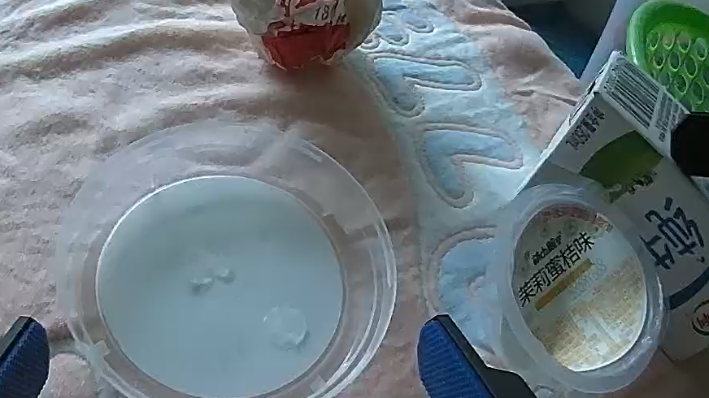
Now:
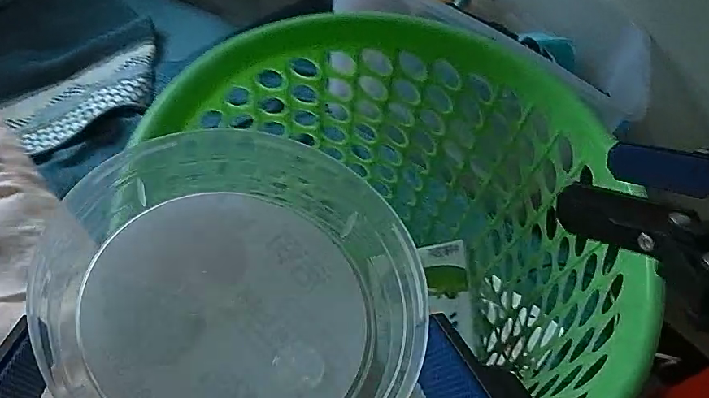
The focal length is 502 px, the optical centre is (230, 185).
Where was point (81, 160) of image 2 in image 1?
hidden
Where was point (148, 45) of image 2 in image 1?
out of view
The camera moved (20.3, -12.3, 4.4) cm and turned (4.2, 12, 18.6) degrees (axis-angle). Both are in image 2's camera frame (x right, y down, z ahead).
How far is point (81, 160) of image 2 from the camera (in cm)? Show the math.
In image 1: hidden, so can't triangulate
Estimated depth ≈ 68.0 cm
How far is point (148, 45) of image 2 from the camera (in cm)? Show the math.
In image 1: out of view, so can't triangulate
Estimated depth ≈ 84.3 cm
